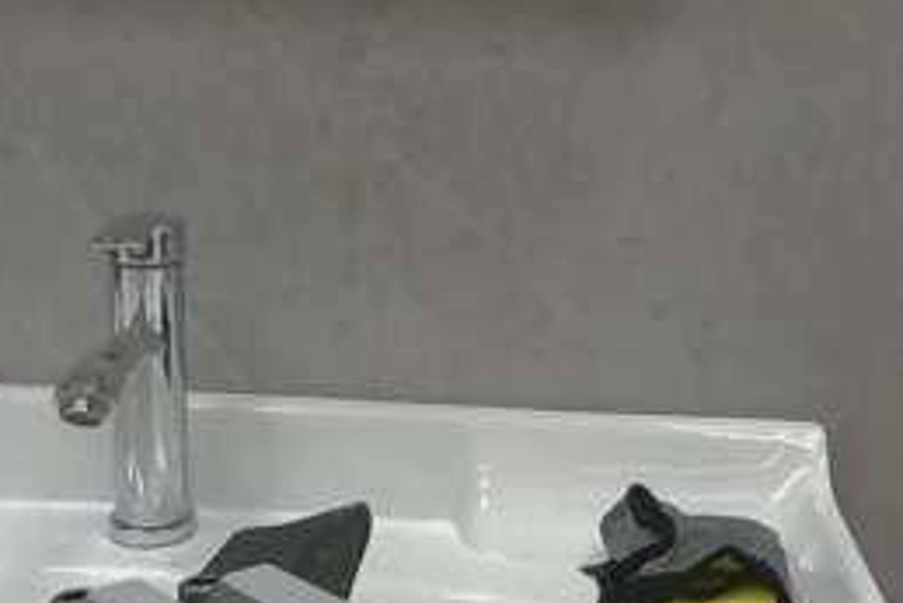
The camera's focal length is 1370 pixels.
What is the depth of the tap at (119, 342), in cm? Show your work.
Actual size ≈ 19.3 cm
Edges: (115, 222), (127, 545)
Size in the image = √((127 - 115)² + (545 - 222)²) = 323 px
Distance = focal length × actual size / size in the image = 1370 × 19.3 / 323 = 81.9 cm
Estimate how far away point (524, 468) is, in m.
0.842
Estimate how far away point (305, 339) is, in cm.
86.4
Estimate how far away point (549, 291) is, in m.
0.866
